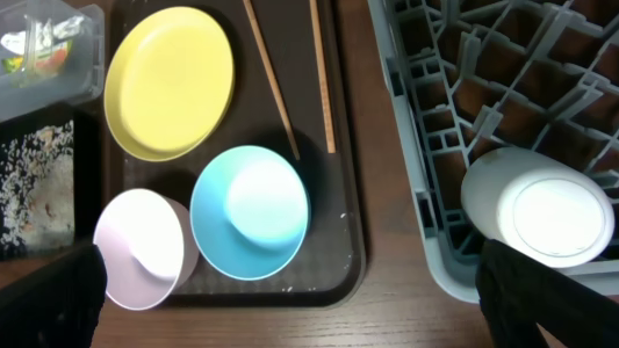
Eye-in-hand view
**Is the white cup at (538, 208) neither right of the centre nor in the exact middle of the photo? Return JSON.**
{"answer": "no"}

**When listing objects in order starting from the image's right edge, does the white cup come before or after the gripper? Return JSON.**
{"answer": "before"}

